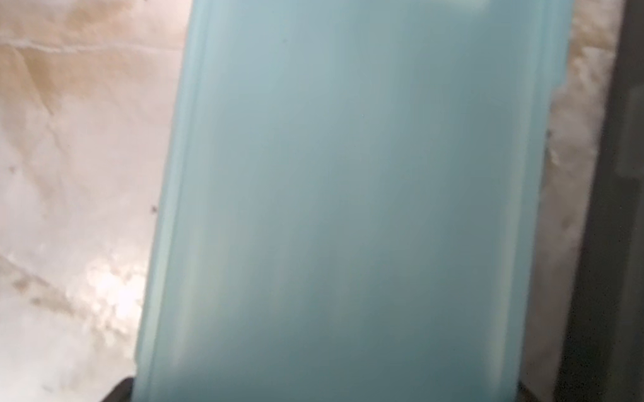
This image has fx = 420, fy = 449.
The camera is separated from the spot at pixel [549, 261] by 10 cm.
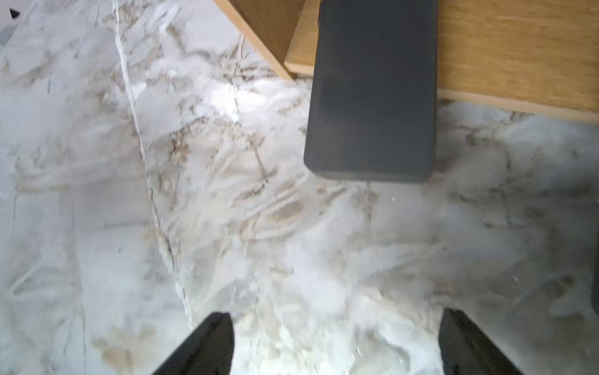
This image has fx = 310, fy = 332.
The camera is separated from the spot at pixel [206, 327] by 9 cm.
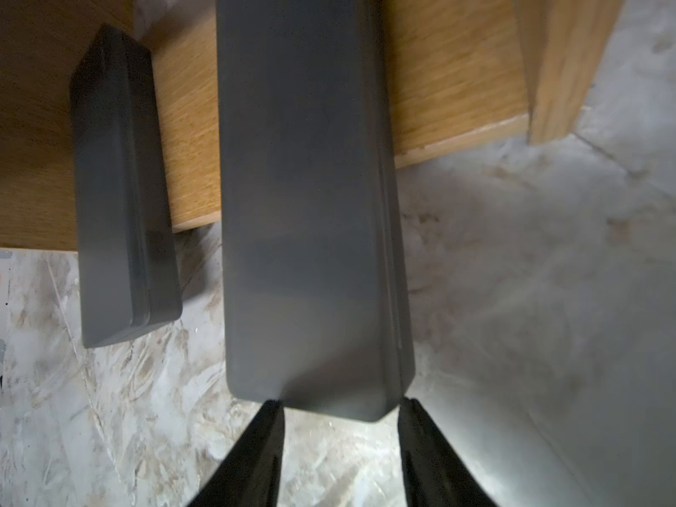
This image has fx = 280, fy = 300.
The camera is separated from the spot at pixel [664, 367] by 8 cm.
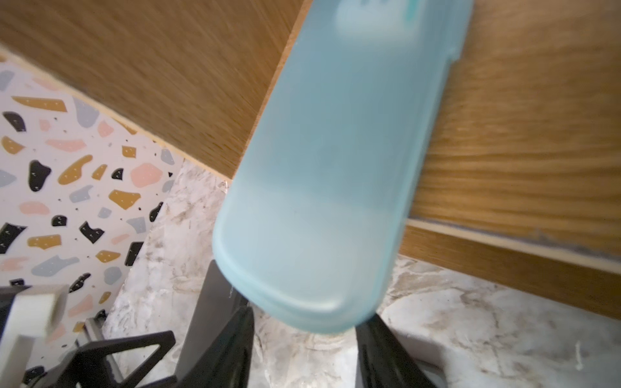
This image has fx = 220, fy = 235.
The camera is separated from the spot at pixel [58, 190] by 40 cm.
